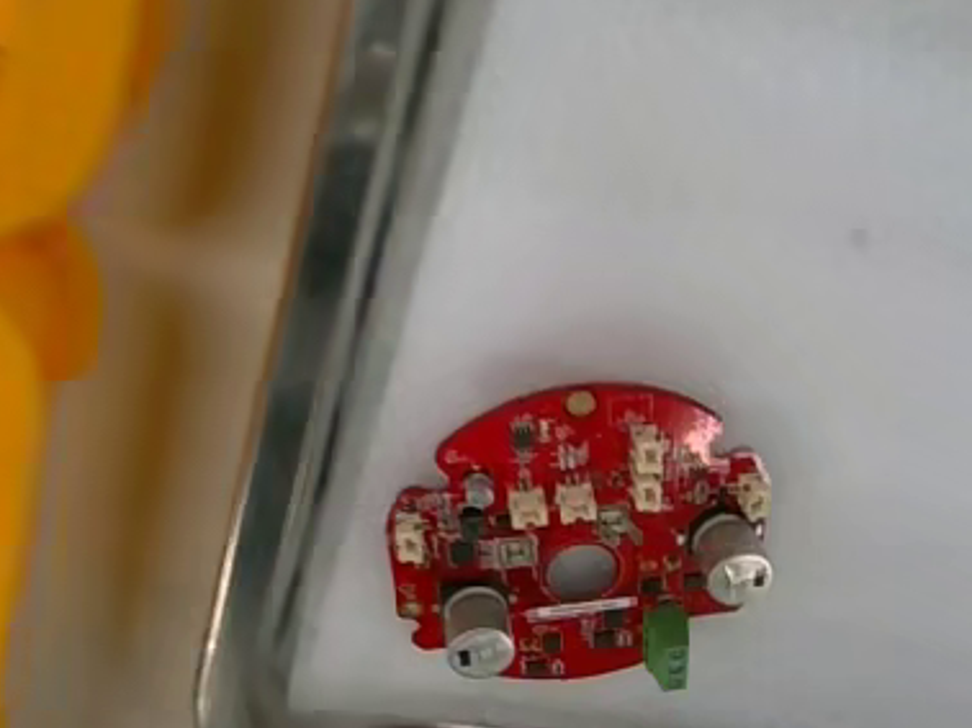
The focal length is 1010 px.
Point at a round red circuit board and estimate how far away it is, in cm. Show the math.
Pixel: (577, 536)
Opposite edges: (386, 522), (764, 541)
Apparent size = sqrt((764 - 386)^2 + (541 - 522)^2) = 378 px
Actual size ≈ 8.8 cm
Depth = focal length * actual size / apparent size = 1010 * 8.8 / 378 = 23.5 cm
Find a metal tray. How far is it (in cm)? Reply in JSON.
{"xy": [330, 405], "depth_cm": 22.5}
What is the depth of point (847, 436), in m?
0.250
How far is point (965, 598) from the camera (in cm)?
27.2
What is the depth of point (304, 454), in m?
0.213
